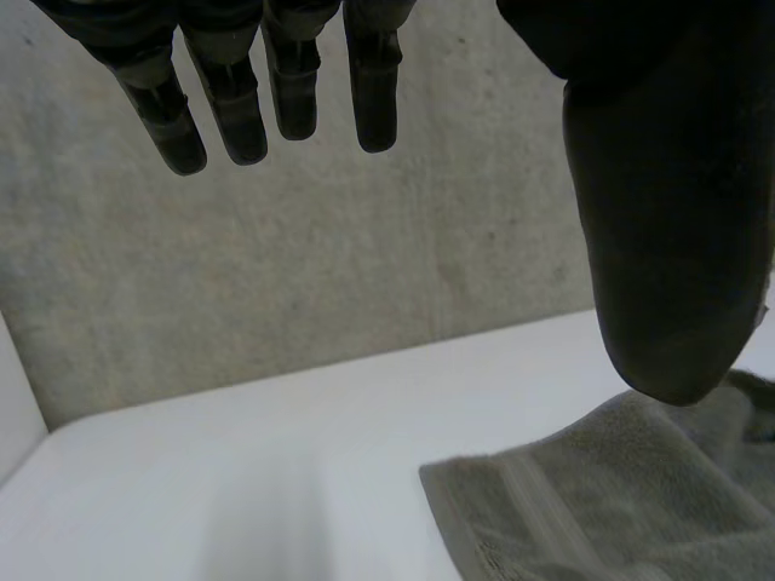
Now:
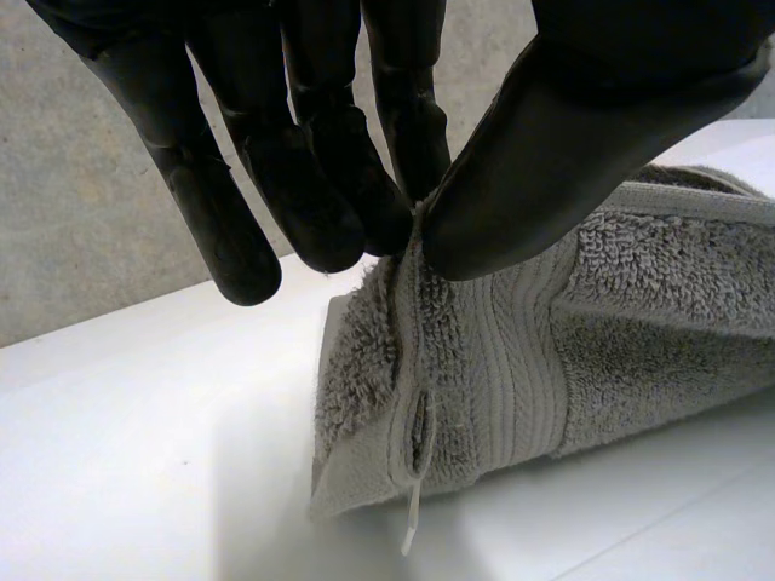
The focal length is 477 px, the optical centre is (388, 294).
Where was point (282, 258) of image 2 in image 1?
[360, 360]
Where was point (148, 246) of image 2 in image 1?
[249, 338]
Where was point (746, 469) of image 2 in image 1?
out of view
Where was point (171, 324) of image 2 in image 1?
[263, 419]
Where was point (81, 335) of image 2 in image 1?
[184, 413]
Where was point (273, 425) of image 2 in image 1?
[362, 560]
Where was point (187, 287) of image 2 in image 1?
[274, 376]
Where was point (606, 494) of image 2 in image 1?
out of view
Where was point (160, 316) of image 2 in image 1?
[253, 406]
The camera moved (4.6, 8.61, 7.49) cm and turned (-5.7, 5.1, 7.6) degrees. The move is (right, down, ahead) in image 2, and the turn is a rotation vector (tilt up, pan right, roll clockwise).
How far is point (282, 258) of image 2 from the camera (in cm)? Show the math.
Match in image 1: (360, 360)
Lens distortion: small
Corrected for the turn = (360, 360) rotated by (5.7, -5.1, -7.6) degrees = (323, 319)
Shift in y = 319 - 258 = 61 px
Pixels from centre = 319 - 294 = 25 px
Depth = (focal length · move down - pixels from centre · move ahead) / shift = (477 · 8.61 - 25 · 7.49) / 61 = (4106.97 - 187.25) / 61 = 3919.72 / 61 = 64.3 cm
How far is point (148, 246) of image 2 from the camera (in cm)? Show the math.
Match in image 1: (249, 338)
Lens distortion: small
Corrected for the turn = (249, 338) rotated by (5.7, -5.1, -7.6) degrees = (207, 312)
Shift in y = 312 - 246 = 66 px
Pixels from centre = 312 - 294 = 18 px
Depth = (focal length · move down - pixels from centre · move ahead) / shift = (477 · 8.61 - 18 · 7.49) / 66 = (4106.97 - 134.82) / 66 = 3972.15 / 66 = 60.2 cm
